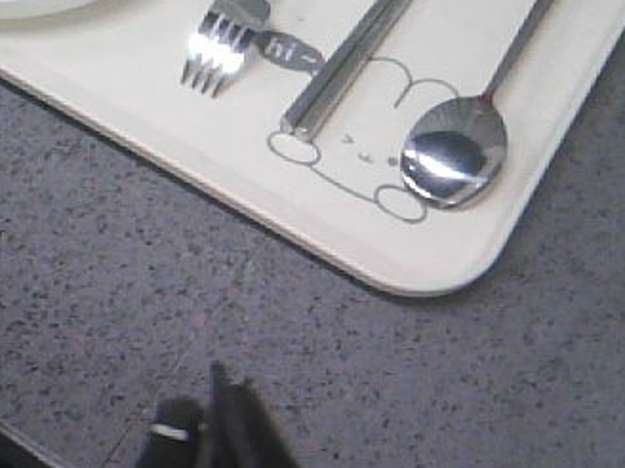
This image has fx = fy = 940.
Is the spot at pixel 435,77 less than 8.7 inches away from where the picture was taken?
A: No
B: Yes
A
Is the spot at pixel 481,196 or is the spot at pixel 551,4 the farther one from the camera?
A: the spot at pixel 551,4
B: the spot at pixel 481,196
A
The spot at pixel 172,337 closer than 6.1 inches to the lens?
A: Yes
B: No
B
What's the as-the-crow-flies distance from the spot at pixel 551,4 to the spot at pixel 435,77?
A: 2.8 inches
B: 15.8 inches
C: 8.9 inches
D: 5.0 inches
A
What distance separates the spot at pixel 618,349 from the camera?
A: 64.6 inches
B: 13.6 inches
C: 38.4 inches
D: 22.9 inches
B
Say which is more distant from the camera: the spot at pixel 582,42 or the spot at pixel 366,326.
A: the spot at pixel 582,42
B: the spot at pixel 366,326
A
